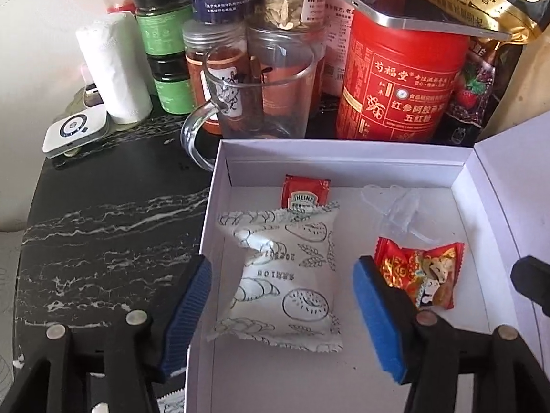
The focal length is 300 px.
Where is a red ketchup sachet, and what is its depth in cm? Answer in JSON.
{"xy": [304, 193], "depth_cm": 25.0}
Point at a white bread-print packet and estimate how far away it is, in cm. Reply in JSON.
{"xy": [280, 280], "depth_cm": 16.9}
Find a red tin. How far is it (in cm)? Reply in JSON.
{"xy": [398, 79], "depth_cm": 20.9}
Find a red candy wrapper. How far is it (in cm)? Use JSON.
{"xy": [419, 272], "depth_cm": 19.5}
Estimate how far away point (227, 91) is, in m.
0.198
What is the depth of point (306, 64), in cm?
25.2
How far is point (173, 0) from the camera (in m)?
0.235
